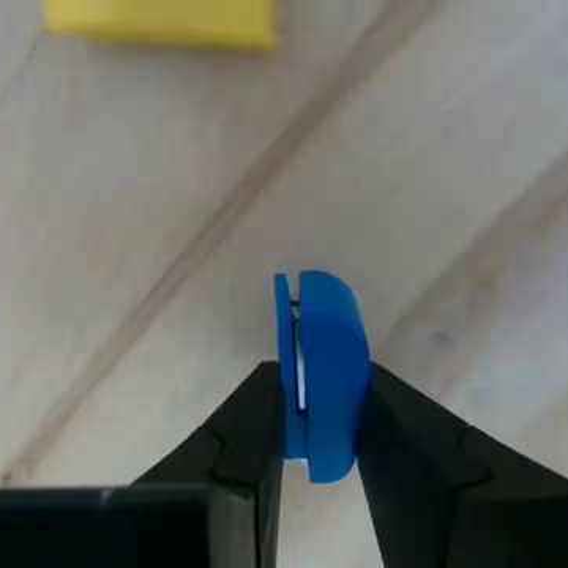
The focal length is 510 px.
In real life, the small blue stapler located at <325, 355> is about 4 centimetres long.
